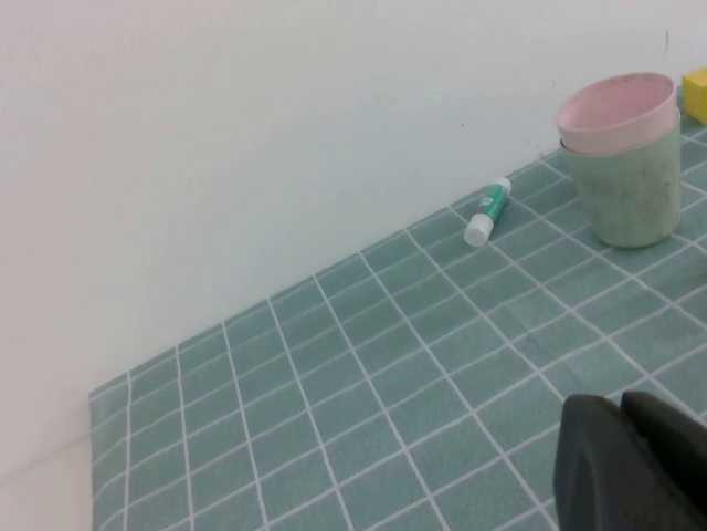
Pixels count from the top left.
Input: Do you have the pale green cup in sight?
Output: yes
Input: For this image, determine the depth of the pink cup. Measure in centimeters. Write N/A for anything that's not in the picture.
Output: 48.8cm
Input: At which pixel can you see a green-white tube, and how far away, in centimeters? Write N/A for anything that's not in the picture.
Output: 487,212, 58.1cm
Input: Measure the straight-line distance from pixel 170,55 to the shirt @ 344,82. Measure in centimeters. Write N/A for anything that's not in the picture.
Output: N/A
